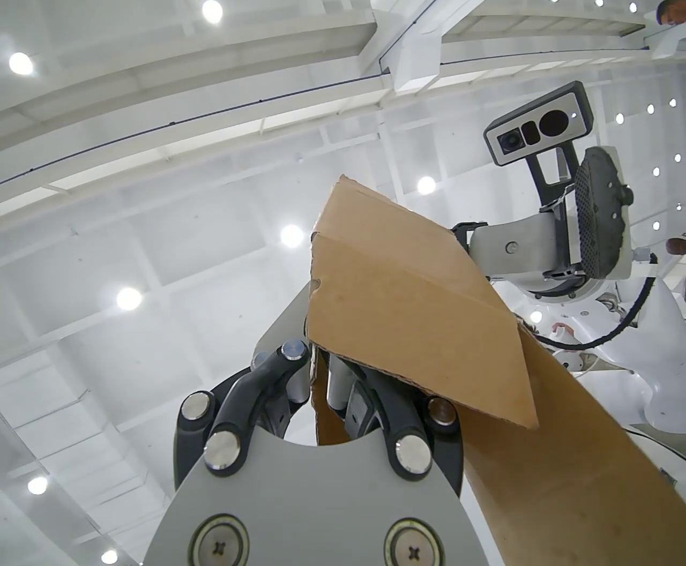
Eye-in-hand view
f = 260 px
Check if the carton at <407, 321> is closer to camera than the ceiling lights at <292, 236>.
yes
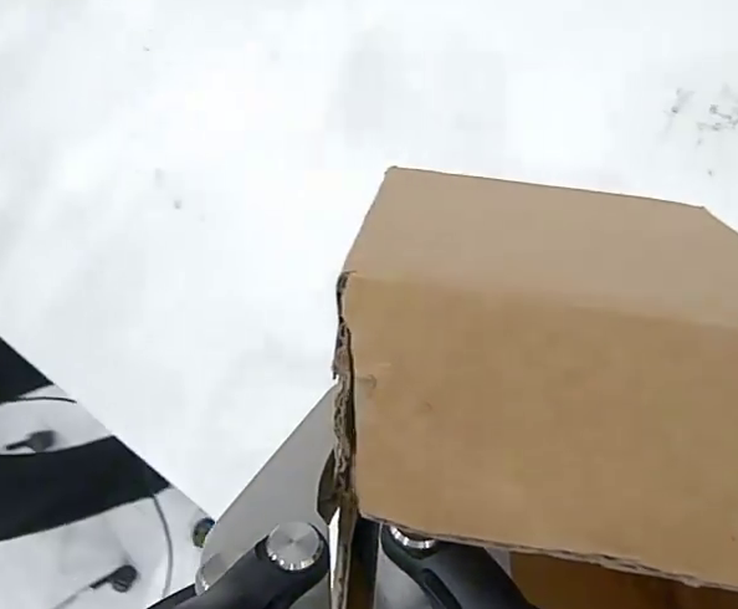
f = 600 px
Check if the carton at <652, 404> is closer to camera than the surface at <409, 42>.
yes
